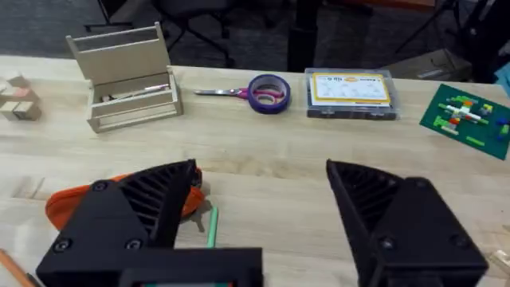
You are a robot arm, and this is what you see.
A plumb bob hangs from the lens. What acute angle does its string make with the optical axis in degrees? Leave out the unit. 39
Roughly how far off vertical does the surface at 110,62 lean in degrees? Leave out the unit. 11
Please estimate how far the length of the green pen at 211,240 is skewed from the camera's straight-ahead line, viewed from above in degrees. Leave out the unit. 4
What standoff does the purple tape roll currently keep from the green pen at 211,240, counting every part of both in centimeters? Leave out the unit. 23
